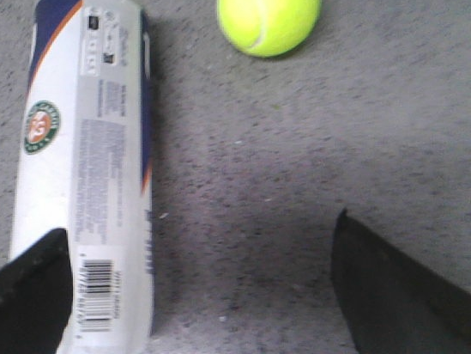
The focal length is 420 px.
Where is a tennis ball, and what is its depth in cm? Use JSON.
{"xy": [268, 9], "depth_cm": 26.2}
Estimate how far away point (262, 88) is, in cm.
30.5
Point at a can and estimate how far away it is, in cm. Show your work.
Pixel: (85, 173)
Edge pixels: (19, 167), (151, 167)
Size in the image = 151 - 19 = 132 px
Actual size ≈ 7.2 cm
Distance = focal length × actual size / size in the image = 420 × 7.2 / 132 = 22.9 cm
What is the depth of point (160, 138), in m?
0.30
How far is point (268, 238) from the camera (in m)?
0.27
